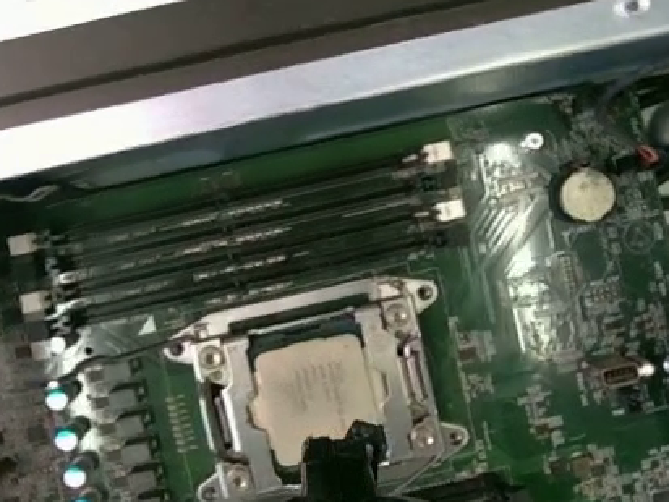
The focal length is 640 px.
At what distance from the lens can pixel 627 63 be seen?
218mm

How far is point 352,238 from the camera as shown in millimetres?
240

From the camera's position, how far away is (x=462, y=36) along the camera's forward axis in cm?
8.8

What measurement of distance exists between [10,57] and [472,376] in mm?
205

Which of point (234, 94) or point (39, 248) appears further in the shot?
point (39, 248)

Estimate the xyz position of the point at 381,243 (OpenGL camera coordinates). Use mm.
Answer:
(17, 3, -241)

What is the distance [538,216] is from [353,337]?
84 millimetres

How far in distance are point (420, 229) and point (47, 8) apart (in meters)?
0.172

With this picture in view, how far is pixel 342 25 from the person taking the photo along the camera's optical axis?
0.086 m

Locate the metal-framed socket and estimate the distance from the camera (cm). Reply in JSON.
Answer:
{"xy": [213, 404], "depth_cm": 24.0}

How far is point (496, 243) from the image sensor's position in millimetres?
247

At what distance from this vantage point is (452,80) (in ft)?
0.298

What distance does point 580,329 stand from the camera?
0.827 ft

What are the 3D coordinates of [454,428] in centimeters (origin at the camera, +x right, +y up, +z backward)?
(4.5, -6.7, -24.9)

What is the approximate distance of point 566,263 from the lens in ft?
0.820

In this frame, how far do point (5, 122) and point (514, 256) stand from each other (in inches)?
7.85

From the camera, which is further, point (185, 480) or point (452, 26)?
point (185, 480)

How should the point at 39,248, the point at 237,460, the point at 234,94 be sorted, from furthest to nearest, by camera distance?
1. the point at 237,460
2. the point at 39,248
3. the point at 234,94
